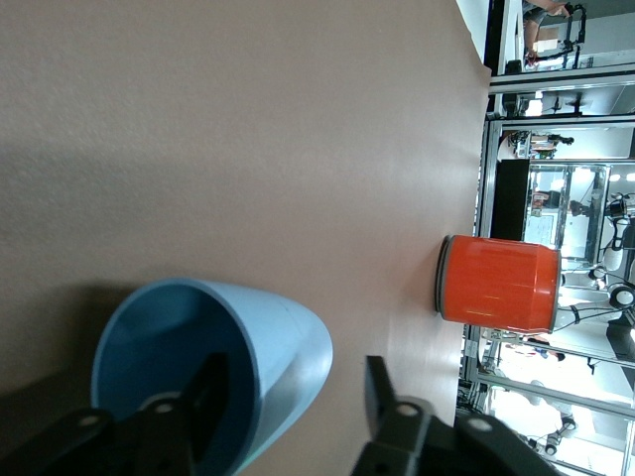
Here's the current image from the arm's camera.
- Between the spot at (x=146, y=404) and the spot at (x=424, y=333), how much farther out is the latter, in centimetres? Tell me briefly.
- I'd say 54.2 centimetres.
- Tell me the distance from the viewpoint to the cup at (x=289, y=338). I need it in centimetres. Tell me briefly.
- Looks like 15.9 centimetres.
- Estimate the true distance between the spot at (x=431, y=302) and the cup at (x=289, y=338). I need it in centimetres. Tell me briefly.
- ~61.6 centimetres
